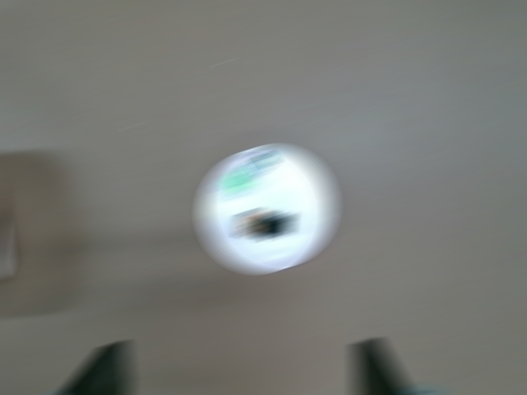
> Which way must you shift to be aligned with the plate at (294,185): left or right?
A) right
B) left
A)
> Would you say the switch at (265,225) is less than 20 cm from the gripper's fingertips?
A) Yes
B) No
B)
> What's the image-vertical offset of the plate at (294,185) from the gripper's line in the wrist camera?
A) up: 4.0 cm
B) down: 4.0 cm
A)
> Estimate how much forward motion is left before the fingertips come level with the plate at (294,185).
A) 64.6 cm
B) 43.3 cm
B)
